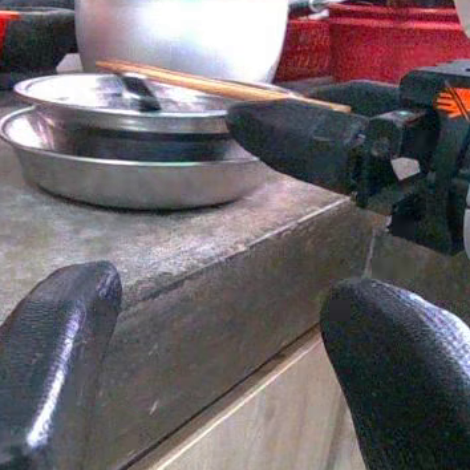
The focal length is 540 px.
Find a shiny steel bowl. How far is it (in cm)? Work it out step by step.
Location: (98, 182)
Edges: (14, 148), (253, 189)
Size in the image = √((253 - 14)² + (189 - 148)²) = 242 px
Actual size ≈ 12.6 cm
Distance = focal length × actual size / size in the image = 540 × 12.6 / 242 = 28.1 cm
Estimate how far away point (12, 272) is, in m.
0.211
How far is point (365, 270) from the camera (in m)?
0.367
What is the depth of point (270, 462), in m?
0.352
